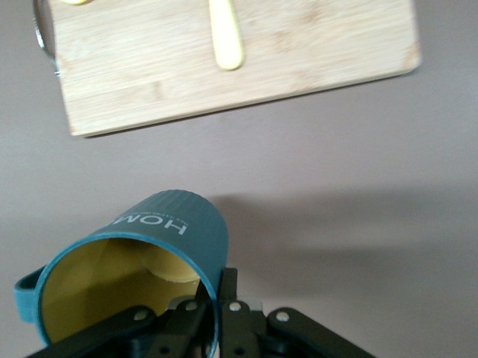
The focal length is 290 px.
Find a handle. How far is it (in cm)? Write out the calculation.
Position in the image: (226, 35)
Opposite edges: (212, 36), (239, 31)
Size in pixels = sqrt((239 - 212)^2 + (36 - 31)^2) = 27 px
Physical size: about 2.5 cm
Depth = focal length * physical size / size in pixels = 290 * 2.5 / 27 = 26.9 cm
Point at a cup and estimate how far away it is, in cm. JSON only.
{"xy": [150, 257], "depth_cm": 20.9}
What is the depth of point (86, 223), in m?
0.310
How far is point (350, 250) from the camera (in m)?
0.280
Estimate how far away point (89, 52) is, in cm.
28.4
